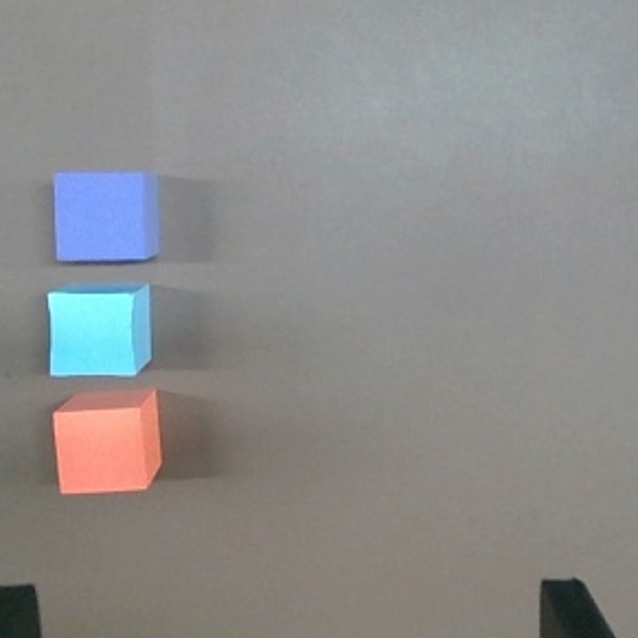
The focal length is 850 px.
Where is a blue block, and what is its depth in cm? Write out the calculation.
Location: (101, 323)
Edges: (99, 286), (99, 373)
Apparent size = 373 - 286 = 87 px
Actual size ~ 6.1 cm
Distance = focal length * actual size / apparent size = 850 * 6.1 / 87 = 59.6 cm
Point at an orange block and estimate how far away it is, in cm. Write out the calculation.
Location: (106, 428)
Edges: (54, 444), (159, 438)
Apparent size = sqrt((159 - 54)**2 + (444 - 438)**2) = 105 px
Actual size ~ 7.3 cm
Distance = focal length * actual size / apparent size = 850 * 7.3 / 105 = 59.1 cm
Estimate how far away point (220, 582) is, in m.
0.68
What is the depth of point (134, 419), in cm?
60.0
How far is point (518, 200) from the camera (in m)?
0.65
